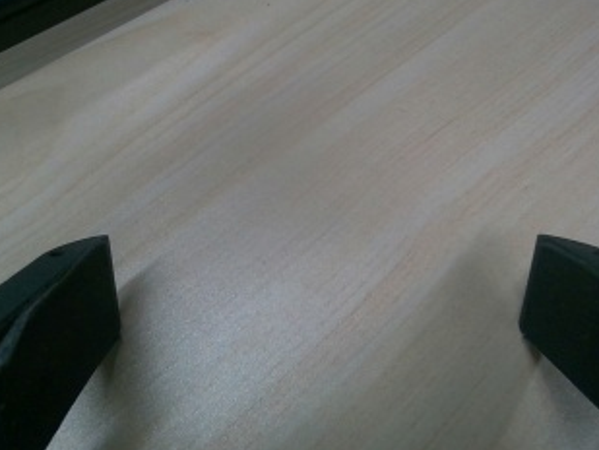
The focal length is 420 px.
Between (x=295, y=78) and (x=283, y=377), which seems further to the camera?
(x=295, y=78)

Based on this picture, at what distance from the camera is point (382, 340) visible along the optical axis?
4.99 inches

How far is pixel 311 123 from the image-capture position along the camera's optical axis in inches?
6.35

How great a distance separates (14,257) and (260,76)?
112 mm

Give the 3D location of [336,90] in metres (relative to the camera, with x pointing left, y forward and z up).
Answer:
(-0.014, 0.169, 0.054)

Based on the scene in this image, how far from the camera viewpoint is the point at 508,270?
0.138 m

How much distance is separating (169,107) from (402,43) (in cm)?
10.1

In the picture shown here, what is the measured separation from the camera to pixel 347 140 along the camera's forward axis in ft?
0.519

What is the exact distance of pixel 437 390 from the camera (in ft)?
0.397

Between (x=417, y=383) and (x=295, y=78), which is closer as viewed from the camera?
(x=417, y=383)

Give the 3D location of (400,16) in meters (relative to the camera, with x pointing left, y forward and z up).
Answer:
(-0.045, 0.189, 0.093)

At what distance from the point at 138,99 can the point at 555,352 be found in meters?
0.159

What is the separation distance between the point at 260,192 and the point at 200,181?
0.073 ft

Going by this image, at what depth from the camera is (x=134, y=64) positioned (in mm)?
172

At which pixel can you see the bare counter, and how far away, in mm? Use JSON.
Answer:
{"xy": [332, 163], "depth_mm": 154}

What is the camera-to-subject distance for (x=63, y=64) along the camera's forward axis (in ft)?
0.565

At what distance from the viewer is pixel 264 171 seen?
0.497 ft
